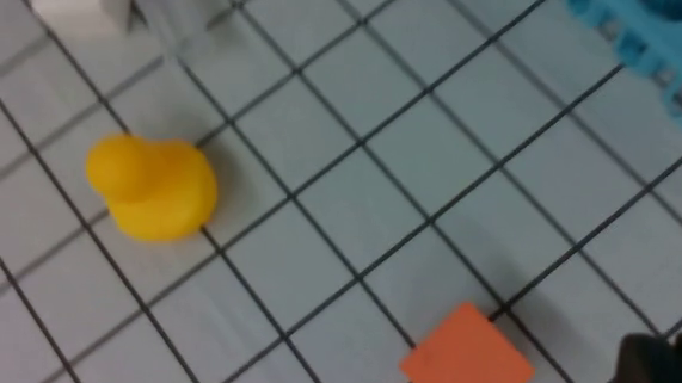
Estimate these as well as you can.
The orange block at (466, 366) and the rubber duck at (158, 185) sit about 14.8cm from each other.
The rubber duck measures 5.1cm across.
